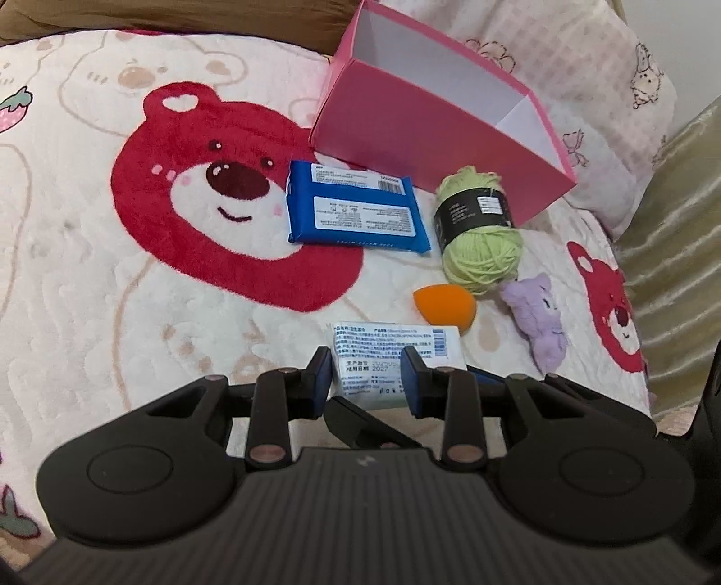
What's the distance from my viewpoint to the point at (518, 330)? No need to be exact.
32 cm
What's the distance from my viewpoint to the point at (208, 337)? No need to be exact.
19 cm
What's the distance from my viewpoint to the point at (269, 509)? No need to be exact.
4 cm
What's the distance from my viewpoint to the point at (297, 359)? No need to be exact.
21 cm
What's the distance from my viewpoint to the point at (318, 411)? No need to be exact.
11 cm
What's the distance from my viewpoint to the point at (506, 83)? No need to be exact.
41 cm
